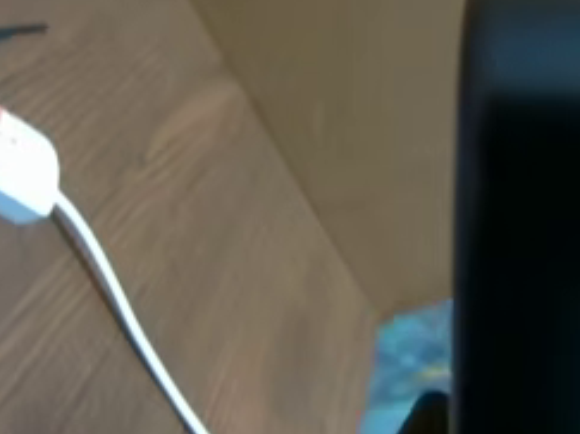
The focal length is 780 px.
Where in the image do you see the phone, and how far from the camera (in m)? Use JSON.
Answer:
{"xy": [538, 177], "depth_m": 0.048}

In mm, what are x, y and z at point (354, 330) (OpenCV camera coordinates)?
(86, 145, 1020)

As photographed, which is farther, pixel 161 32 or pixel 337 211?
pixel 337 211

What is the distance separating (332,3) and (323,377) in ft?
1.398

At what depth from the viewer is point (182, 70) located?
85.8cm

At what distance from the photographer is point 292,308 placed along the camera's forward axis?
0.890 meters

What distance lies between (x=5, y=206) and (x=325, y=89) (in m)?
0.469

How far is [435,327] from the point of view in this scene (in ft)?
3.672

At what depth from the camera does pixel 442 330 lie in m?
1.118

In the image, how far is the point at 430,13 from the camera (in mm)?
871

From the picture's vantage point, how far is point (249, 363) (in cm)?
78.2

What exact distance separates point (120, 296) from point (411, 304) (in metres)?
0.543

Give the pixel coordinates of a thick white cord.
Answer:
(168,382)

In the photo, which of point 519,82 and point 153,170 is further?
point 153,170

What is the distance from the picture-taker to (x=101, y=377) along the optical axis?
60.8cm

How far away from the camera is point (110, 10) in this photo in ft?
2.539

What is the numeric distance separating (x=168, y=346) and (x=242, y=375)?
10.4 centimetres

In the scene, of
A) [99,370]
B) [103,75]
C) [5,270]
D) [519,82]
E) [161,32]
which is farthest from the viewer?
[161,32]

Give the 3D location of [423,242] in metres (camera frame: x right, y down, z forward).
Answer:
(0.179, 0.034, 1.035)
